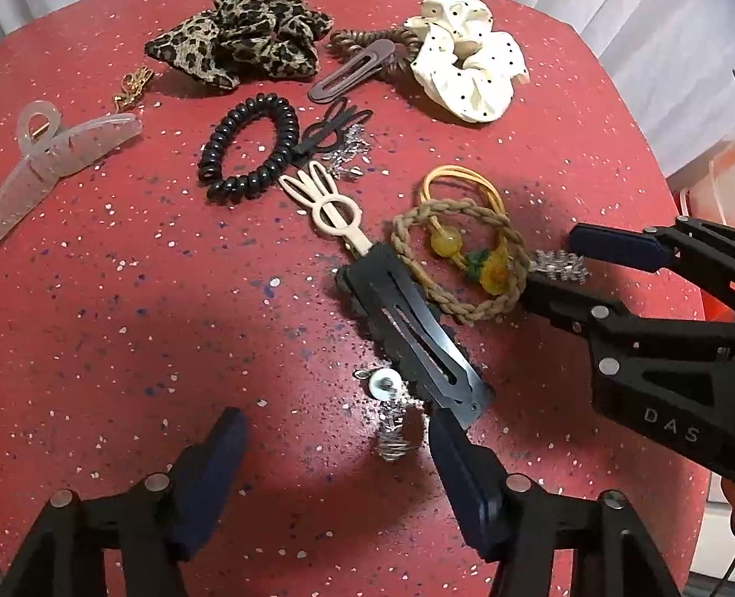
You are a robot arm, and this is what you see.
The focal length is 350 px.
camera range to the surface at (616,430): 15.0 centimeters.
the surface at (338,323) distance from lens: 13.5 centimeters.
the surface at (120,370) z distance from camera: 11.2 centimeters.
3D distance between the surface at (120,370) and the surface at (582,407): 21.5 centimeters.
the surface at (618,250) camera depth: 14.4 centimeters.
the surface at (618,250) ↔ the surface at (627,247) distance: 0.6 centimeters.
